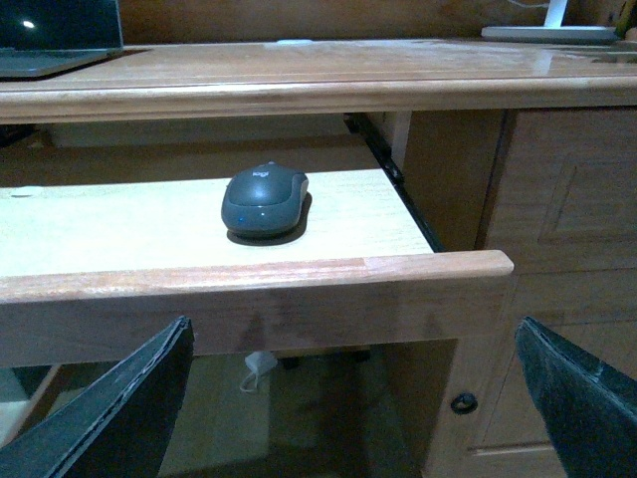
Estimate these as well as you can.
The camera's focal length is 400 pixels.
width across the mouse = 5 centimeters
the mouse distance from viewpoint = 26 centimeters
